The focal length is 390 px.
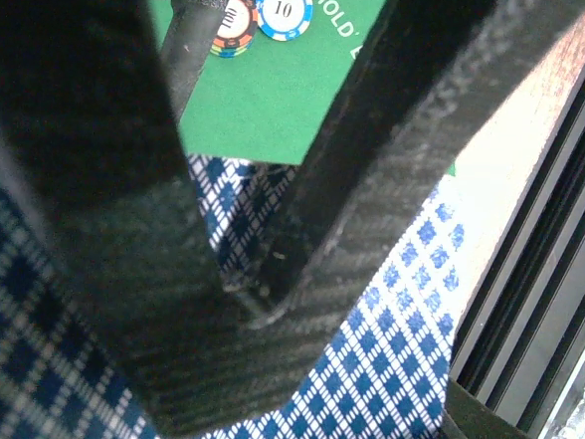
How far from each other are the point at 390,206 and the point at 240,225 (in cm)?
2.4

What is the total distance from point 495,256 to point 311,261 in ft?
1.012

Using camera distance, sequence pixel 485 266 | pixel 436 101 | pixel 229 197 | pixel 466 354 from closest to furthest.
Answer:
pixel 436 101, pixel 229 197, pixel 485 266, pixel 466 354

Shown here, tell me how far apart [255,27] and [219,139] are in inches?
3.17

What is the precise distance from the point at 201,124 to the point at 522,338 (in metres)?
0.288

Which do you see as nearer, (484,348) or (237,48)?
(237,48)

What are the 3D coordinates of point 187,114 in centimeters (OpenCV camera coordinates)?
(-7.5, -7.4, 27.5)

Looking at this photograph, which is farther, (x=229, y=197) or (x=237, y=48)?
(x=237, y=48)

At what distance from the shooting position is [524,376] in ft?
0.977

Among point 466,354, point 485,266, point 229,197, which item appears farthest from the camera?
point 466,354

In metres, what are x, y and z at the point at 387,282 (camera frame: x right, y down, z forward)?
(0.014, 0.009, 0.057)

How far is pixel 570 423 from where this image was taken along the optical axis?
29.7cm

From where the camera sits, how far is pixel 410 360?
2.27 inches

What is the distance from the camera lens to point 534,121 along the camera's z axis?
0.288 metres

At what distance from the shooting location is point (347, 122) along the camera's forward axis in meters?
0.036

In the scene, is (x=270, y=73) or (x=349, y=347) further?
(x=270, y=73)

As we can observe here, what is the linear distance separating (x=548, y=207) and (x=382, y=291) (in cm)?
30.5

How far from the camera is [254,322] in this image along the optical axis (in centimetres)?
3.6

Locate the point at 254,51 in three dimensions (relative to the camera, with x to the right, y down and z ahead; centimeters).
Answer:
(-2.7, -11.9, 27.4)

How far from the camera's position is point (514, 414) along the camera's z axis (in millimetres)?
300

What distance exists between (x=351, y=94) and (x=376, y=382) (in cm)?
4.2

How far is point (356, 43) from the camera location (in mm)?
277

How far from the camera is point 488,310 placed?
30.7cm
